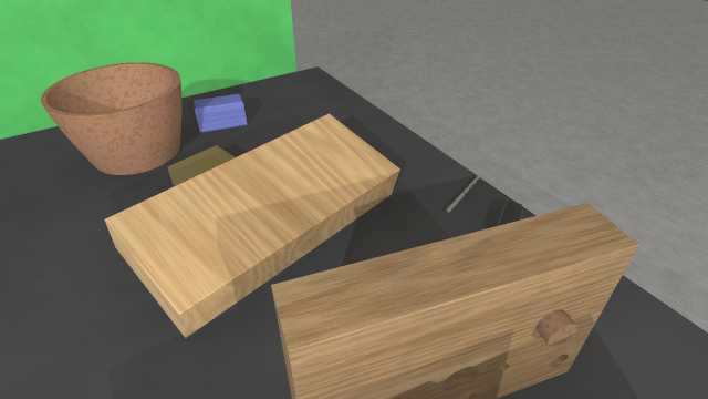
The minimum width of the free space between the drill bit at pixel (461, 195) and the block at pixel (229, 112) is 0.221 meters.
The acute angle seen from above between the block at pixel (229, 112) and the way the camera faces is 71°.
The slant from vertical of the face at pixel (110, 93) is 13°.
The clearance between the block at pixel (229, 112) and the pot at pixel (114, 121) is 0.014 meters.
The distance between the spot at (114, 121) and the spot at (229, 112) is 0.115 meters.
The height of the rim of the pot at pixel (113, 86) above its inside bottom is 0.057 meters.
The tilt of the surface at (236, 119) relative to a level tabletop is 90°.
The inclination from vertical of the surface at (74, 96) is 12°.
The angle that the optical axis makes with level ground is 38°.
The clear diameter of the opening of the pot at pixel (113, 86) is 0.097 meters.
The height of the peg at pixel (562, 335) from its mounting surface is 0.008 meters.
